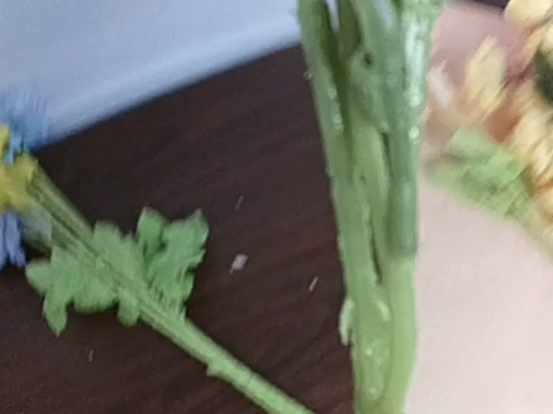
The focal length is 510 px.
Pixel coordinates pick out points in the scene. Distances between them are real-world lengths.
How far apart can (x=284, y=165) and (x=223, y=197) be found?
0.055m

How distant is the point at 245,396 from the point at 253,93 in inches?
9.80

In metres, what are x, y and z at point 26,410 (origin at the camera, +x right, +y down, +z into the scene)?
(-0.182, 0.140, 0.312)

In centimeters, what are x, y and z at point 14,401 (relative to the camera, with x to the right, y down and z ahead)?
(-19.2, 13.5, 31.5)

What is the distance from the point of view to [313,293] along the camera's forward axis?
350 mm

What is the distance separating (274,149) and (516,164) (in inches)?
7.50

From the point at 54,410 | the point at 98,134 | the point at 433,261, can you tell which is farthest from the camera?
the point at 98,134

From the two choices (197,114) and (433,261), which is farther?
(197,114)

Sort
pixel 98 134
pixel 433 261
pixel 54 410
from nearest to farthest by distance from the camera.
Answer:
1. pixel 54 410
2. pixel 433 261
3. pixel 98 134

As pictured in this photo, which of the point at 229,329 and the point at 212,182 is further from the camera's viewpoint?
the point at 212,182

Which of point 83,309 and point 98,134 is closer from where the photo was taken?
point 83,309

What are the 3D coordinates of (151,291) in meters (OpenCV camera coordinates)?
(-0.087, 0.057, 0.338)

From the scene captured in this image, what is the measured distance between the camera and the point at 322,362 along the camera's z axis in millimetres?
328

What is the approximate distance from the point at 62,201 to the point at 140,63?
14.3 centimetres

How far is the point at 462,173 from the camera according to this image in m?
0.368

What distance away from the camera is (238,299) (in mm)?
349

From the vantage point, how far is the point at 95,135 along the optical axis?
0.415 metres

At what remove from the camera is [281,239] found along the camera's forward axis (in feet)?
1.212

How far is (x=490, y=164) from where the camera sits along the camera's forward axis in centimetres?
34.9

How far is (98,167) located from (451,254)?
28.8 centimetres

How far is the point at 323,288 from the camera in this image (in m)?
0.352

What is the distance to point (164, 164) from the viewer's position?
1.313 feet

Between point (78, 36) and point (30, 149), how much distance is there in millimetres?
104
